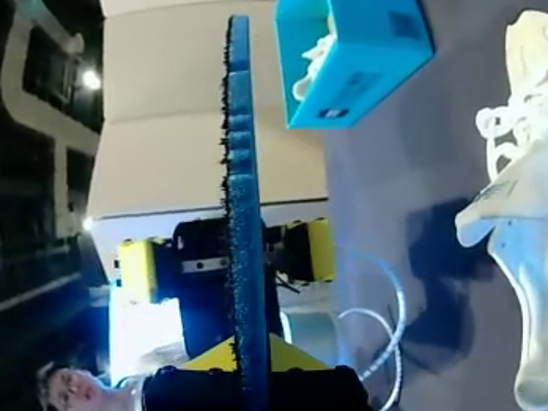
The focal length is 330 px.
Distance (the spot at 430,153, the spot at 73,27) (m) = 6.3
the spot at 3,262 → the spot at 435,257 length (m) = 5.5
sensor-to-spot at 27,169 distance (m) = 4.2
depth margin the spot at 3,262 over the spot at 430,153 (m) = 3.3
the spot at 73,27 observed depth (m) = 4.5
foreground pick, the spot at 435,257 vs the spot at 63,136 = spot at 435,257
